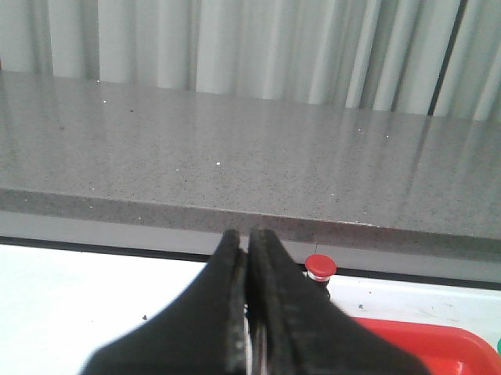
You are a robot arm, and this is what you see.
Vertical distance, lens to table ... 378 millimetres
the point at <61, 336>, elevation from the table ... 0 millimetres
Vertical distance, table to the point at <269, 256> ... 315 millimetres
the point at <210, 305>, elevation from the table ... 321 millimetres
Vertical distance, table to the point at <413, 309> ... 0 millimetres
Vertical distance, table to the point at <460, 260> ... 47 millimetres
